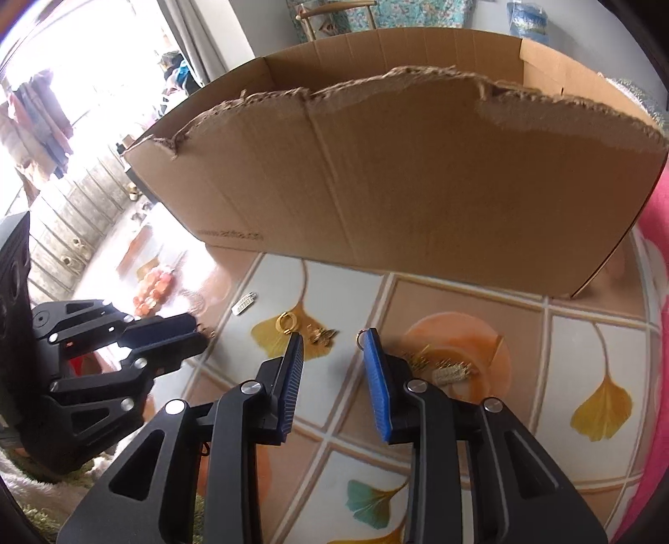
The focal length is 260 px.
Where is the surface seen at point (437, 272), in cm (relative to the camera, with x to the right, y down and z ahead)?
(6.0, -0.3, 13.9)

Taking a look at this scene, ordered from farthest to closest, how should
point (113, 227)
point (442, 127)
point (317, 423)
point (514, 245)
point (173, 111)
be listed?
1. point (113, 227)
2. point (173, 111)
3. point (317, 423)
4. point (514, 245)
5. point (442, 127)

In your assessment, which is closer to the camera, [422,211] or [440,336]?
[422,211]

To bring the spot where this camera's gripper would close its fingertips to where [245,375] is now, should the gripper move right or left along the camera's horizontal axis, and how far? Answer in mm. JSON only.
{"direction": "left", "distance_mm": 55}

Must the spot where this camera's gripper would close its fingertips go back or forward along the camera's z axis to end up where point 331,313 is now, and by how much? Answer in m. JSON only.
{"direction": "forward", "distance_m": 0.023}

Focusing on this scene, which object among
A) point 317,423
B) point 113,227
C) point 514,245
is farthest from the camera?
point 113,227

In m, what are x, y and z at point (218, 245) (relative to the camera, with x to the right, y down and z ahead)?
(-0.100, -0.029, 0.209)

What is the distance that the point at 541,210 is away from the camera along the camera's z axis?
74 millimetres

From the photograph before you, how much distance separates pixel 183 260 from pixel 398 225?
0.20 meters

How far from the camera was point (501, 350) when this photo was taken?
0.370 feet

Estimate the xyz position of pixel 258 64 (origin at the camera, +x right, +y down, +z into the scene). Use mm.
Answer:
(-90, -260, 225)

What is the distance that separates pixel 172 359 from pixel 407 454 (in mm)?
143

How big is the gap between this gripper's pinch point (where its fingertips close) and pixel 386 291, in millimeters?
47

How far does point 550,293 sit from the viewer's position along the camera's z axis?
0.11m

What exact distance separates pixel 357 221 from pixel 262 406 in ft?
0.30

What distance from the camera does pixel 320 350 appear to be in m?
0.14

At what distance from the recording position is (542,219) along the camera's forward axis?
0.255 ft

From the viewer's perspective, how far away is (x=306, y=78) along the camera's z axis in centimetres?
25.0

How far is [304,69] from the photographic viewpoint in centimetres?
23.8

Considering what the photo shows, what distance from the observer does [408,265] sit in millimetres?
142

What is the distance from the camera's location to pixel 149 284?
0.20 metres

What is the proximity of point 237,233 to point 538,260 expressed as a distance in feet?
0.62

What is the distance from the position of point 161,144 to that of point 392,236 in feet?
0.45

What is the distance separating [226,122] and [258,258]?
4.59 inches

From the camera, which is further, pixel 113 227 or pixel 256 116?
pixel 113 227

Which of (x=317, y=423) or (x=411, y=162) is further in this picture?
(x=317, y=423)

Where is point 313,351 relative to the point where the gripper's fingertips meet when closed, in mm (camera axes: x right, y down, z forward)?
(-12, 5, 14)
